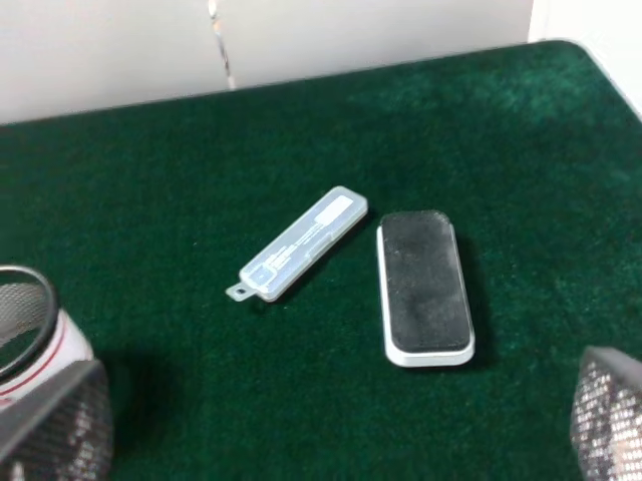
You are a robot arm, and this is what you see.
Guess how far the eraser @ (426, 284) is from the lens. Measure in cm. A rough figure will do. 44
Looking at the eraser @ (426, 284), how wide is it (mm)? 61
